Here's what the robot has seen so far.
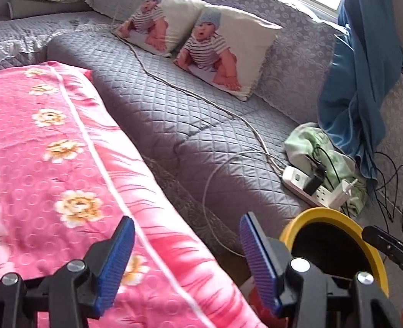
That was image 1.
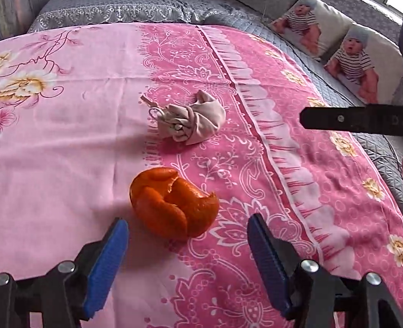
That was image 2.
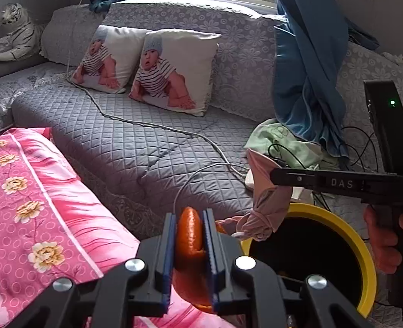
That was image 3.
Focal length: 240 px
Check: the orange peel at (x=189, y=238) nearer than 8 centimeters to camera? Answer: nope
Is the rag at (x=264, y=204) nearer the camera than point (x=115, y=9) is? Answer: yep
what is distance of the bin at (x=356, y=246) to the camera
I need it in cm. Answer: 36 centimeters
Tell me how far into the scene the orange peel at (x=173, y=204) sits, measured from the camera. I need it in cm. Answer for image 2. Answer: 15 centimeters
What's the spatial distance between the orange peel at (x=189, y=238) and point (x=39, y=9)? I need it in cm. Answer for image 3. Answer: 252 centimeters
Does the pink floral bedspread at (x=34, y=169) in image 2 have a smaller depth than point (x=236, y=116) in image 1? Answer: yep
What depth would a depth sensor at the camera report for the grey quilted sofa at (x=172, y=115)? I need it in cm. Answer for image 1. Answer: 64 centimeters
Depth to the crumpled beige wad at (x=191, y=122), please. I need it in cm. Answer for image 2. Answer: 23 centimeters
